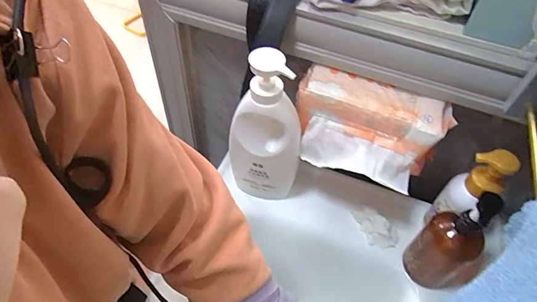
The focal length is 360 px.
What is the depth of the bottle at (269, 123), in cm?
56.1
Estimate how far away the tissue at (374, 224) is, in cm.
61.6
